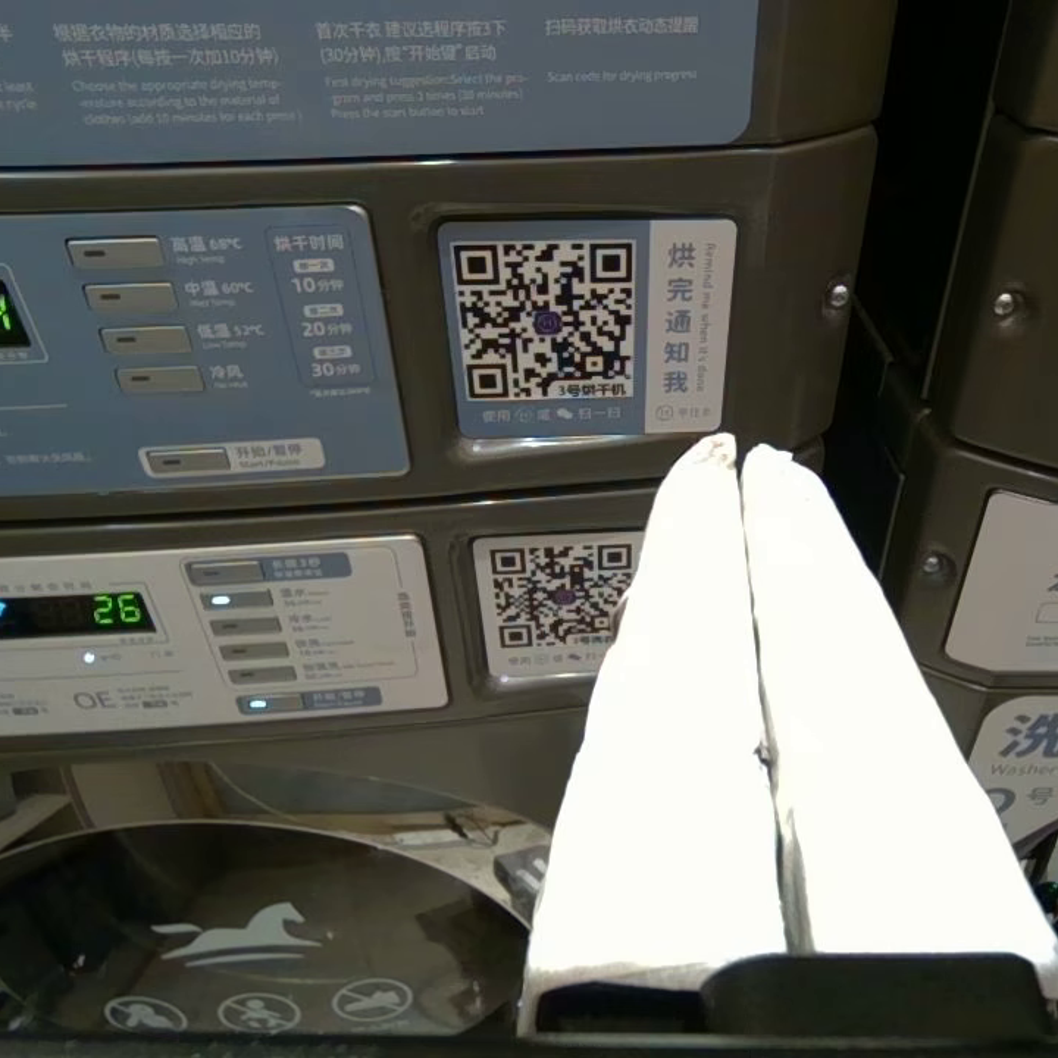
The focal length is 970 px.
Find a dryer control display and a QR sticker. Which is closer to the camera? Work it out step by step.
Dryer control display: at (44, 644), depth ≈ 40.9 cm
QR sticker: at (541, 288), depth ≈ 33.1 cm
Depths: 33.1 < 40.9
Closer to the camera: QR sticker
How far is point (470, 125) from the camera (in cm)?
29.1
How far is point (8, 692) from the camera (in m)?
0.427
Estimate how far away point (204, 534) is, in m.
0.376
